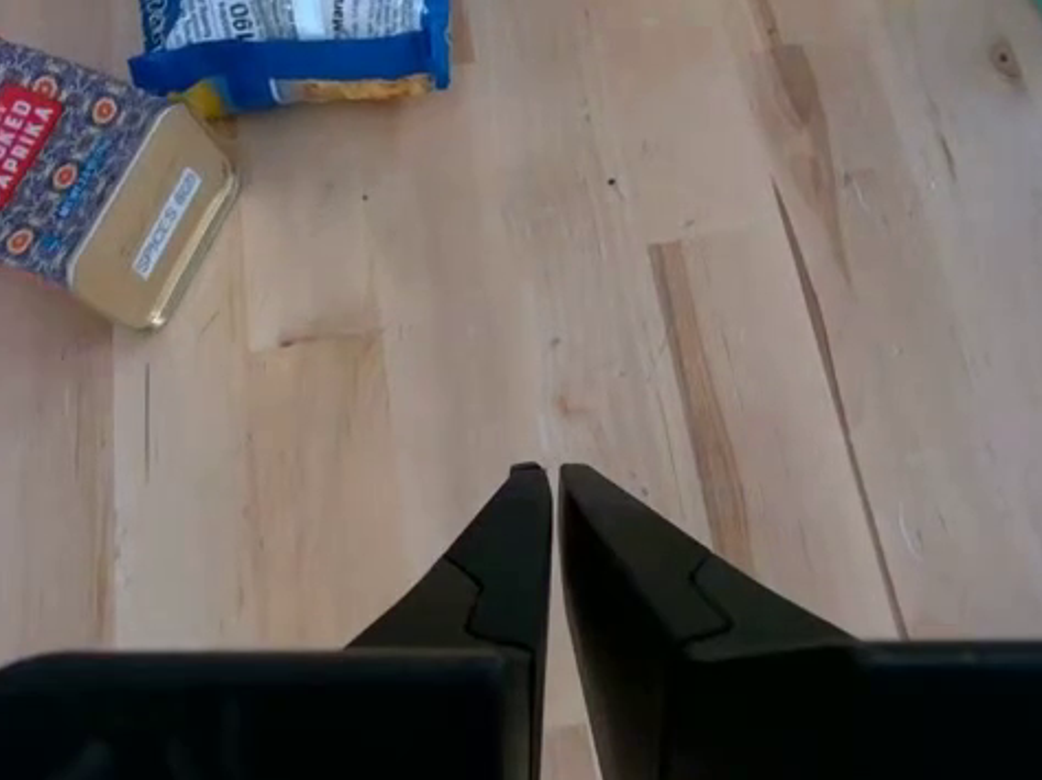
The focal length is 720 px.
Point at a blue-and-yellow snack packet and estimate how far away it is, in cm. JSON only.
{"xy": [249, 49], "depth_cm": 22.2}
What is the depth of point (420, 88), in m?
0.244
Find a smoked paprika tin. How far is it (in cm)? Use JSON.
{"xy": [49, 170], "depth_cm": 20.3}
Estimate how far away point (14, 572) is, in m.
0.218
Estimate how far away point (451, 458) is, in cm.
21.6
